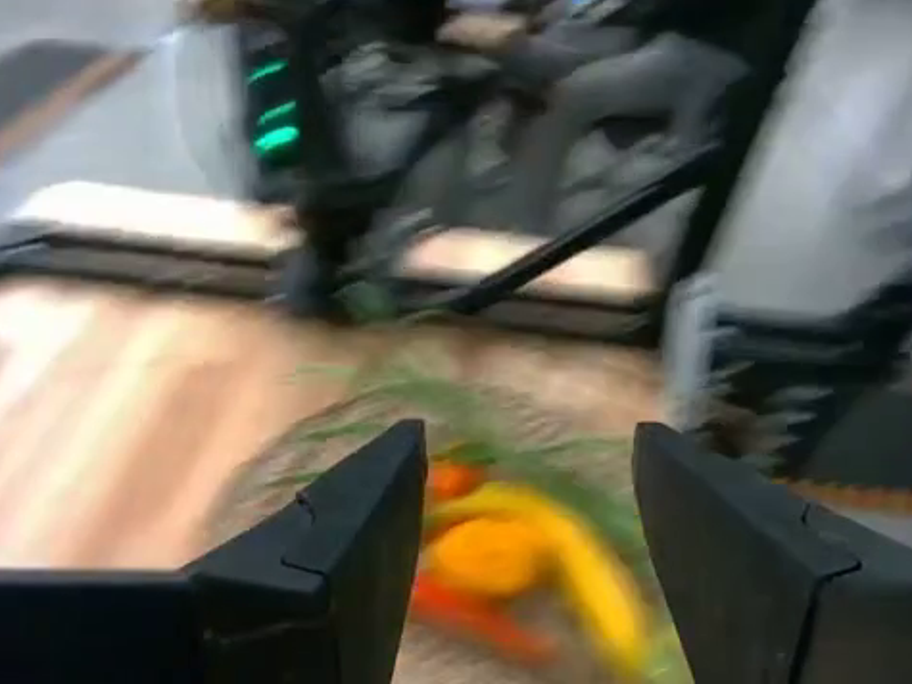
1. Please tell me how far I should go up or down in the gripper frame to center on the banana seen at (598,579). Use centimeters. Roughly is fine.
down by 25
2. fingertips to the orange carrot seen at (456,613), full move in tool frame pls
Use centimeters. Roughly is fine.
left by 3, then down by 27, then forward by 25
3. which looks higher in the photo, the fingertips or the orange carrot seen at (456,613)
the fingertips
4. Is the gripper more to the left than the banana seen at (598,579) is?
yes
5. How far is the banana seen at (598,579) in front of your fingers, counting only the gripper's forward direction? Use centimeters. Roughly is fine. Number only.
26
